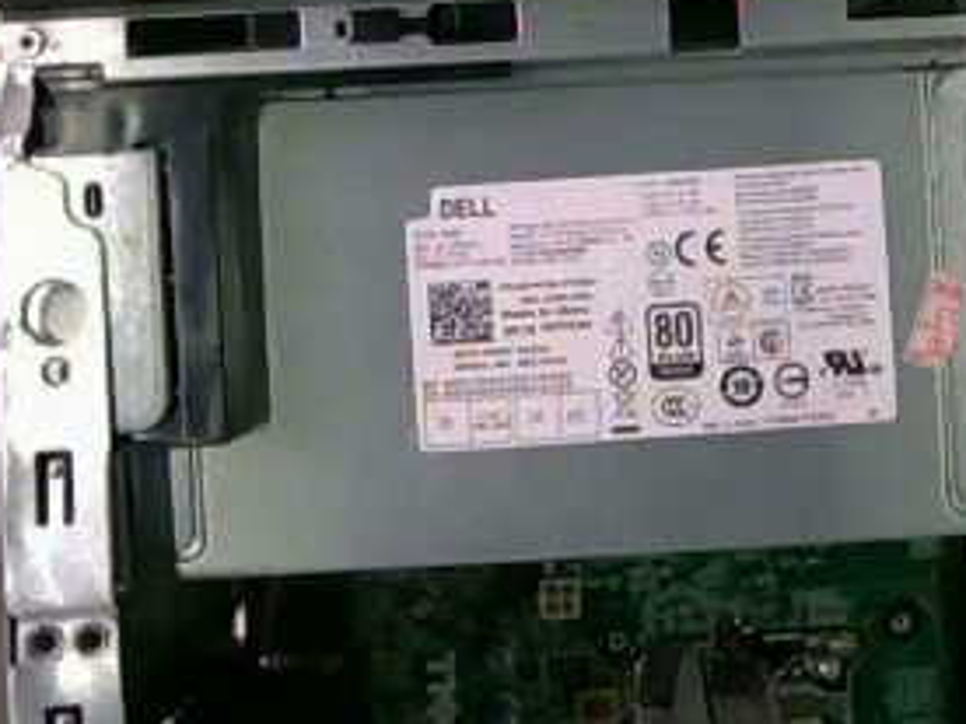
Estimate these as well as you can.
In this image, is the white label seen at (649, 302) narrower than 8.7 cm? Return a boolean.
true
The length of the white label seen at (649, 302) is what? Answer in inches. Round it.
Roughly 3 in at its longest.
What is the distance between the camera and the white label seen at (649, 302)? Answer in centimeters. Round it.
It's about 22 cm away.
